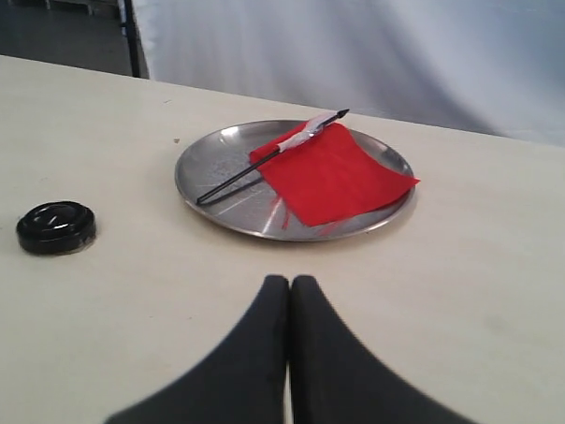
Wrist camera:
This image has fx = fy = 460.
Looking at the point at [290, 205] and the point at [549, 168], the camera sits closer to the point at [290, 205].
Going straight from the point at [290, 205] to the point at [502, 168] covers 28 cm.
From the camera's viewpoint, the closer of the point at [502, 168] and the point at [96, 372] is the point at [96, 372].
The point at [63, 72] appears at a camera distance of 80 cm.
